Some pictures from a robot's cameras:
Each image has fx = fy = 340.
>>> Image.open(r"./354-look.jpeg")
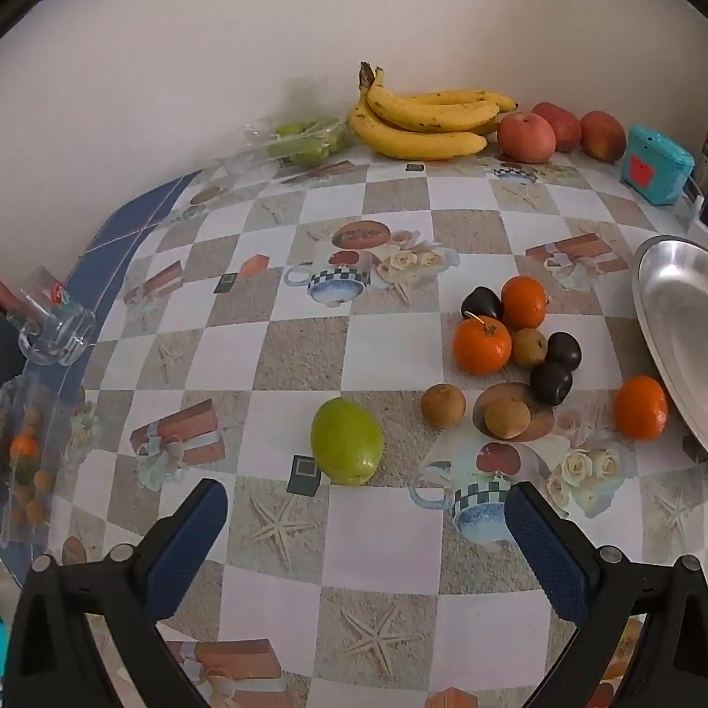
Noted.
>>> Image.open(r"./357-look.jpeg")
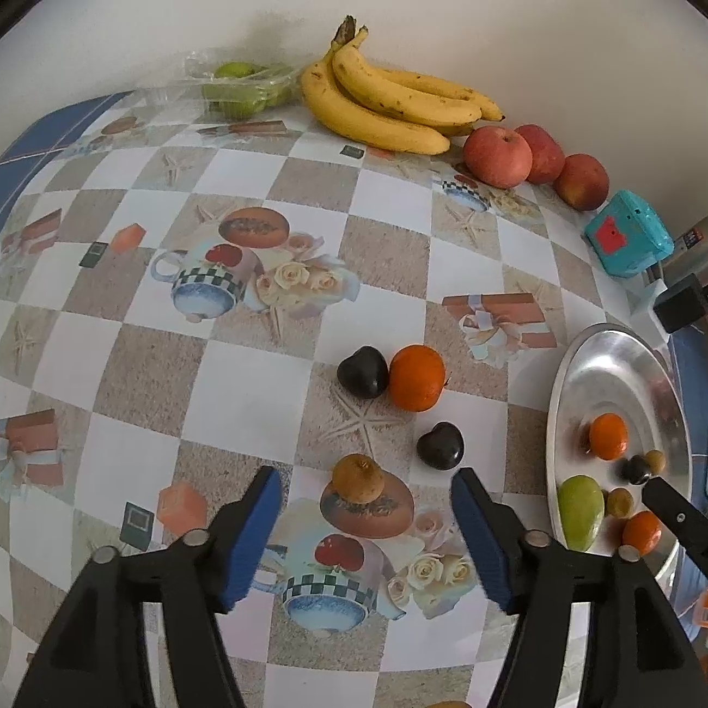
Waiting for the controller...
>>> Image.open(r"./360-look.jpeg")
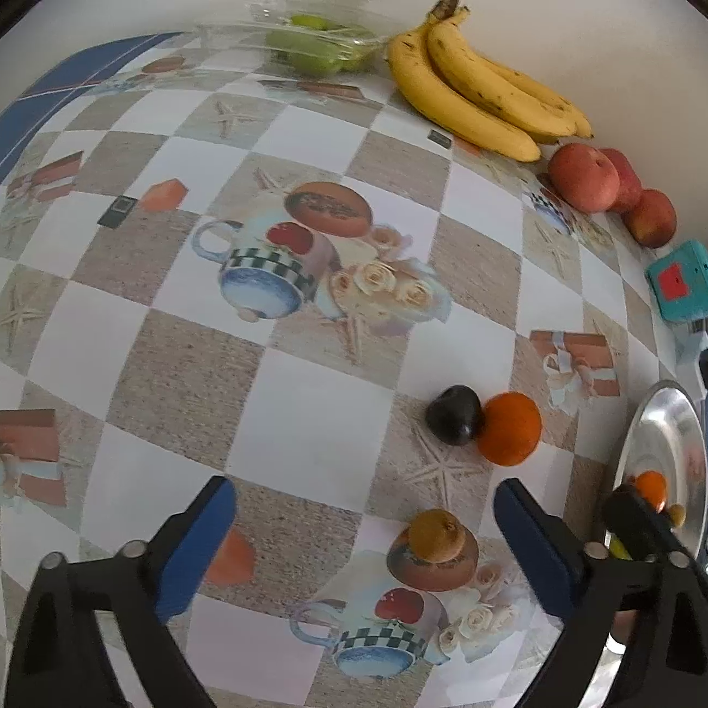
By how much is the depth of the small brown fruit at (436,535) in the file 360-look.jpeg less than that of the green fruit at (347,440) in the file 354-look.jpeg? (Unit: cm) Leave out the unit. 3.4
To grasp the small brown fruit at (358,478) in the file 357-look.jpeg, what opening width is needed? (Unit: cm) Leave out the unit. 2.6
